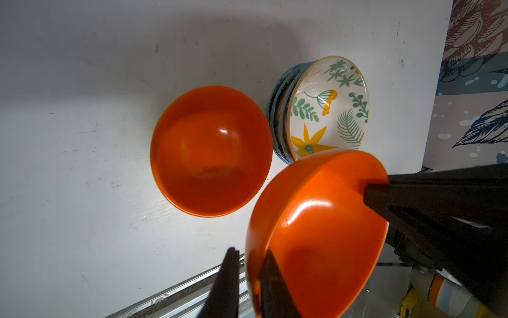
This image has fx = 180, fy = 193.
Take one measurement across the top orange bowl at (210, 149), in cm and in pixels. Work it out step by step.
Physical size ~ 11.1 cm
Opposite edges: (150, 151), (271, 151)
Apparent size = 271 - 150 = 121 px
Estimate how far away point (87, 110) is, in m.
0.171
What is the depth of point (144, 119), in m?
0.193
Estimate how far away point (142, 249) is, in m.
0.221
